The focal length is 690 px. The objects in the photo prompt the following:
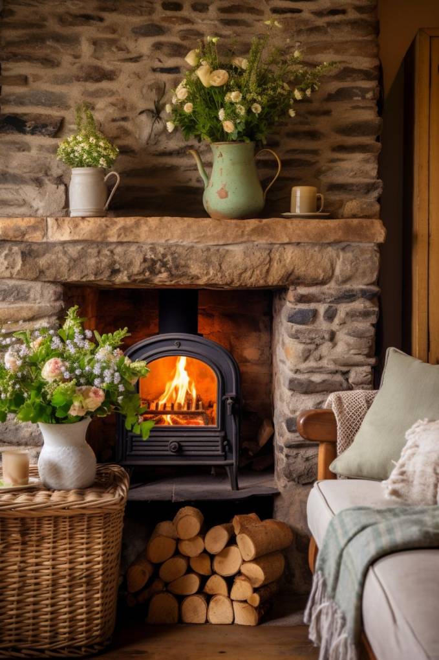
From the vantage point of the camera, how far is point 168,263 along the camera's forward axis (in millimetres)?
2787

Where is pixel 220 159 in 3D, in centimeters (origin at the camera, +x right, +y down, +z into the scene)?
(1, -70, 283)

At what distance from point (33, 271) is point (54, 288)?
11 cm

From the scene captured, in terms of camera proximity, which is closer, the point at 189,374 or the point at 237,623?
the point at 237,623

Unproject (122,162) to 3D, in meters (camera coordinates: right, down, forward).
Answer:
(-0.42, -0.73, 3.03)

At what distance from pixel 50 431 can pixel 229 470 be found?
0.97m

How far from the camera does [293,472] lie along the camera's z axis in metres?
2.91

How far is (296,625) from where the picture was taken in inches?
101

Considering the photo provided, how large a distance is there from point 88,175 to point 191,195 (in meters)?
0.48

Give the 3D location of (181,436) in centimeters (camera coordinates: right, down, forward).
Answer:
(-16, 46, 299)

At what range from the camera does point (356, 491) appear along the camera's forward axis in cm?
219

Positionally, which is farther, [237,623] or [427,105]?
[427,105]

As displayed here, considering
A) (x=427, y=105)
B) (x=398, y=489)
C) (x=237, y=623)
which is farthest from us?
(x=427, y=105)

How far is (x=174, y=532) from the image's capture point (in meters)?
2.73

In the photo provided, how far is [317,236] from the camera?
2795 millimetres

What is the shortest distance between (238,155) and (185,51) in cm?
57

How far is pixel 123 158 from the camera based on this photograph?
3.03m

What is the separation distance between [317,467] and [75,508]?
1.09m

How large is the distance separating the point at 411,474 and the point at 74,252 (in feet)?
5.09

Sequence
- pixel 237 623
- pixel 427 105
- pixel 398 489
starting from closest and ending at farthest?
1. pixel 398 489
2. pixel 237 623
3. pixel 427 105

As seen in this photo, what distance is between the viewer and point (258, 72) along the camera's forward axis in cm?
281

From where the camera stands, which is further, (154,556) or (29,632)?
(154,556)

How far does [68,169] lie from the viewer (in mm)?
2971
